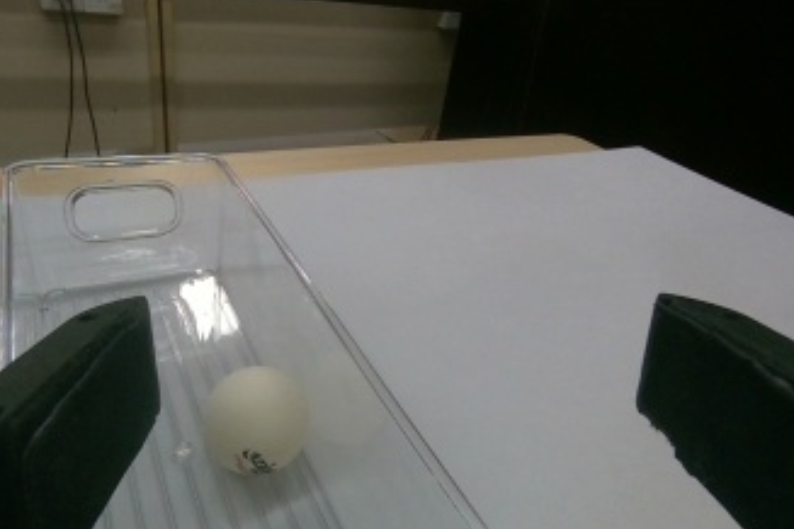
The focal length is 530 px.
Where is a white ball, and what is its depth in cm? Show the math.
Position in the image: (256, 411)
Opposite edges: (205, 421), (307, 421)
Apparent span = 307 - 205 = 102 px
True span ~ 3.7 cm
Depth = focal length * true span / apparent span = 530 * 3.7 / 102 = 19.2 cm
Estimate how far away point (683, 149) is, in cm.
103.2
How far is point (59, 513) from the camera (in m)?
0.06
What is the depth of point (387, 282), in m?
0.34
